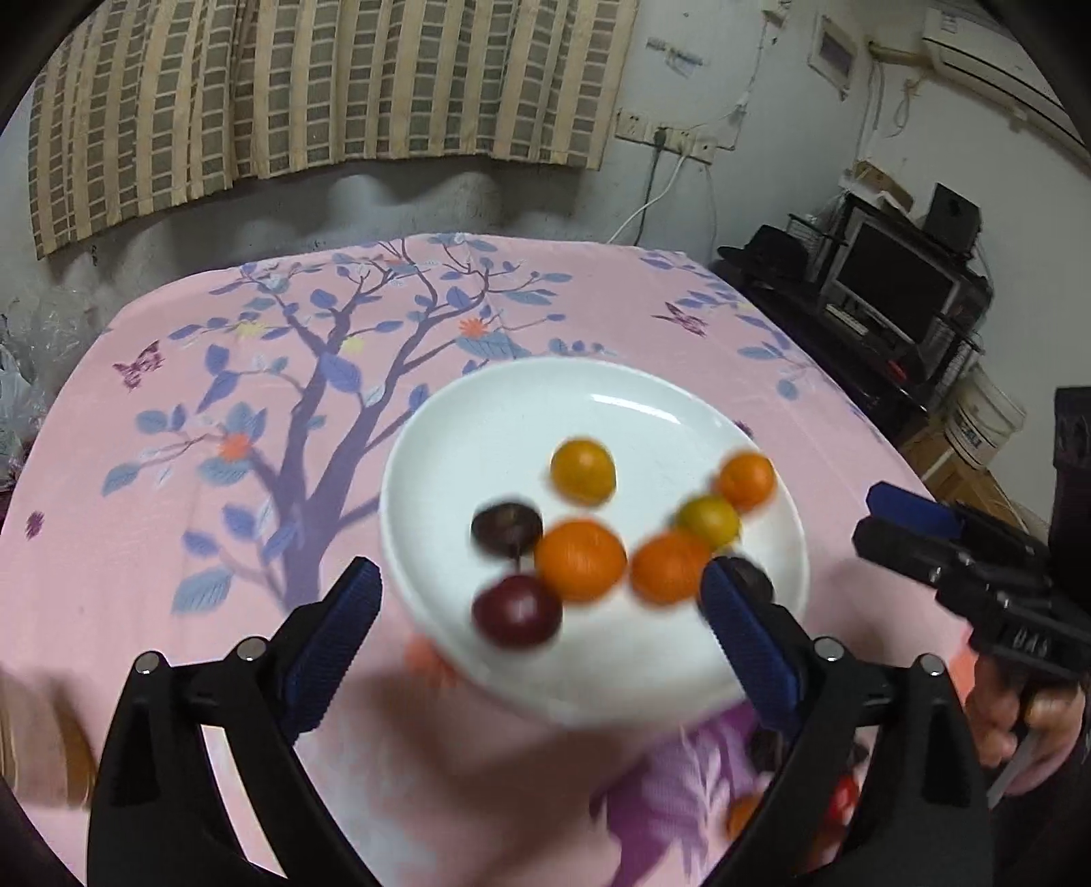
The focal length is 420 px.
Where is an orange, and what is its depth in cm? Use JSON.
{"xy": [581, 559], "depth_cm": 18.7}
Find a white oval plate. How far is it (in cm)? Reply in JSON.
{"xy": [483, 441], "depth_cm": 27.1}
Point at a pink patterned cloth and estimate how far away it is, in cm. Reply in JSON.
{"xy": [198, 488], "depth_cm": 20.8}
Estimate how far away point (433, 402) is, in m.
0.256
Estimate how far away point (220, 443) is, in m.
0.235
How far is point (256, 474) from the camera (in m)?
0.228
